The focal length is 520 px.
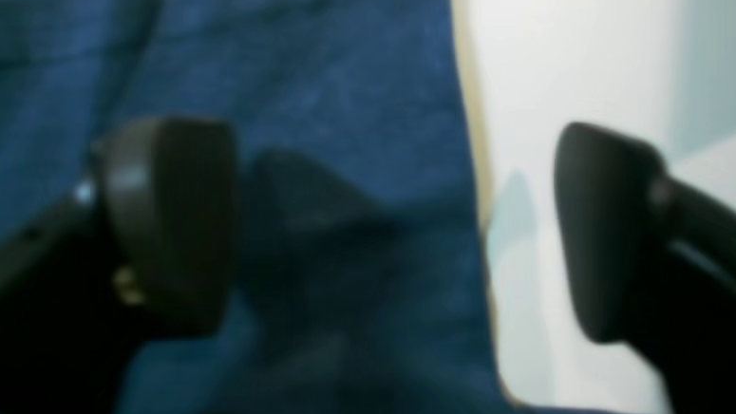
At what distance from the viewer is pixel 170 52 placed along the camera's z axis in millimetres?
130

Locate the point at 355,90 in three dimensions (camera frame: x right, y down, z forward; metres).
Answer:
(-0.003, -0.029, 0.131)

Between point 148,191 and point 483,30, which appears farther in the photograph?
point 483,30

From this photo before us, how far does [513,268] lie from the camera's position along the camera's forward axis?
13.2 centimetres

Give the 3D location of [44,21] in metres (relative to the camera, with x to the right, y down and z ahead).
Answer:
(-0.078, -0.045, 0.129)

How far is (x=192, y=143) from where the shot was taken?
0.268 ft

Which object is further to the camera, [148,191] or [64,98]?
[64,98]

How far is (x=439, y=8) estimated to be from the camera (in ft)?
0.42

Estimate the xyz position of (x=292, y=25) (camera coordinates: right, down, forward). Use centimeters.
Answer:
(-1.8, -4.5, 13.0)

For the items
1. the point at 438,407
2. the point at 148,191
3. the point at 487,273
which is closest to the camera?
the point at 148,191

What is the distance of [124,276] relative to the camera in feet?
0.26

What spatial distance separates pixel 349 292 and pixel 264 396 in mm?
30

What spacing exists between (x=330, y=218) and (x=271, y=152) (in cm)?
2.2

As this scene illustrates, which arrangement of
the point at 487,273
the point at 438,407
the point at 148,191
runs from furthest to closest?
the point at 487,273, the point at 438,407, the point at 148,191

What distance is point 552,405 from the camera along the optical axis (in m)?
0.13

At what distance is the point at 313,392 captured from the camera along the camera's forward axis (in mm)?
106

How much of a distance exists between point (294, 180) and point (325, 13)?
0.139 ft

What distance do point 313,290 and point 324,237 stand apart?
0.047ft

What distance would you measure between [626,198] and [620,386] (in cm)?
8.1

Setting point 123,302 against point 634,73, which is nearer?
point 123,302

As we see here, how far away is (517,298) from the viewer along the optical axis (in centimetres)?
13.3

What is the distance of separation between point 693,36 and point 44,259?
150 millimetres

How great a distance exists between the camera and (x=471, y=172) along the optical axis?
0.424ft
